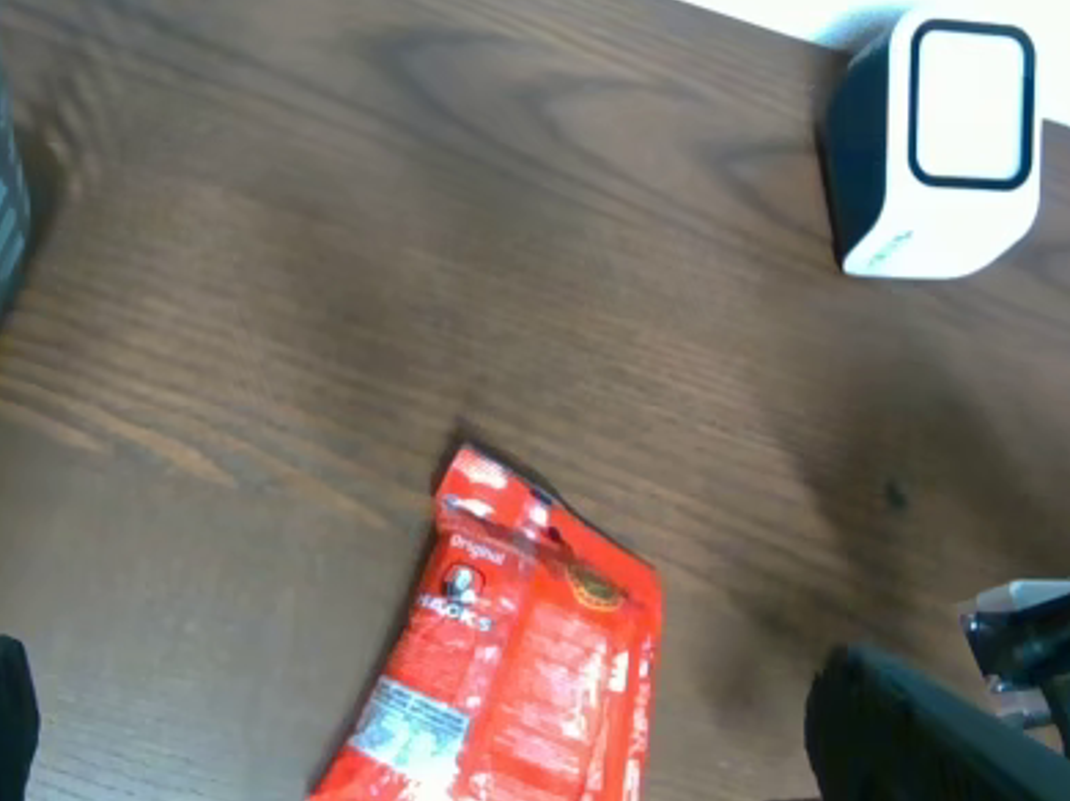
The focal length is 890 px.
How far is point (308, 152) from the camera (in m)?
0.470
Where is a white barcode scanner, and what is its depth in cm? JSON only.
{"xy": [931, 130], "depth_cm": 44.6}
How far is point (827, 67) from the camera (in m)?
0.544
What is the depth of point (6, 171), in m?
0.337
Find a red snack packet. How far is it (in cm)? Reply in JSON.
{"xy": [492, 761], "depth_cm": 36.3}
